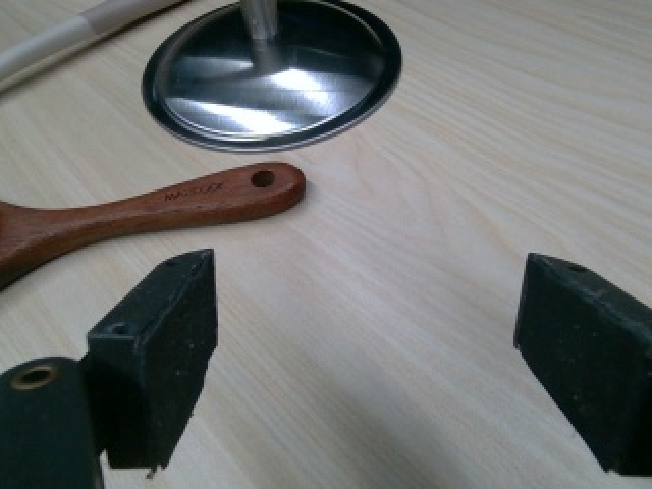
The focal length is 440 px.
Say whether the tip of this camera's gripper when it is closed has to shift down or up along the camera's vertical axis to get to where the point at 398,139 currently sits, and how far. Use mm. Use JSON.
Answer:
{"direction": "up", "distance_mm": 57}

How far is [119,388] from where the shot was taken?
63 millimetres

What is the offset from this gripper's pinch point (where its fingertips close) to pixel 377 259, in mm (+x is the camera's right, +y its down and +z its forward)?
(12, 0, 63)

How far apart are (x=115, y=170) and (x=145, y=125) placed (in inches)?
1.30

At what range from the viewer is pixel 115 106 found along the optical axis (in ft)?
0.798

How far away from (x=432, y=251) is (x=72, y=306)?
14.4 cm

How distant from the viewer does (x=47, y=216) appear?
7.14 inches

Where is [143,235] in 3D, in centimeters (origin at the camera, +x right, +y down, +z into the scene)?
(-7.9, -0.4, 19.1)

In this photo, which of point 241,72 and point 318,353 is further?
point 241,72

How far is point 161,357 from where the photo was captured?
6.7 cm

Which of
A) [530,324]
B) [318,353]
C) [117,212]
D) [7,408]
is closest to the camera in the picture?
[7,408]

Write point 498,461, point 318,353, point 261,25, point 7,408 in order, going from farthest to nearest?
1. point 261,25
2. point 318,353
3. point 498,461
4. point 7,408

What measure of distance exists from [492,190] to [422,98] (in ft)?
0.222

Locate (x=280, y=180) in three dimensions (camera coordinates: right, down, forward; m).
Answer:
(-0.019, -0.027, 0.187)

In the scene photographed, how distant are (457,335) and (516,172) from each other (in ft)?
0.280

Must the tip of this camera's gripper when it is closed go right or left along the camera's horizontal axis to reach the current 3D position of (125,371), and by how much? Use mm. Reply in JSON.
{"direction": "left", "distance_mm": 36}

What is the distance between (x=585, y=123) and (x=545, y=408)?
14.2 cm

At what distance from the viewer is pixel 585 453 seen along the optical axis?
0.132 meters

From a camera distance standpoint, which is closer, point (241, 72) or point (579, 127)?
point (579, 127)

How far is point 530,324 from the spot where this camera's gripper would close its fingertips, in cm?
4.1

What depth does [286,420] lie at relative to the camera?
0.469 feet

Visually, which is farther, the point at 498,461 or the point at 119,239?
the point at 119,239

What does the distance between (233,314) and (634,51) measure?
0.830ft

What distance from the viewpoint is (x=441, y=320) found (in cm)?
15.9

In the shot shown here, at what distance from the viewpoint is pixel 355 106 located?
0.227 metres

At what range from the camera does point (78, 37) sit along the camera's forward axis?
10.50 inches

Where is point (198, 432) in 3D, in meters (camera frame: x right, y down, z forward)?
(-0.041, 0.061, 0.143)
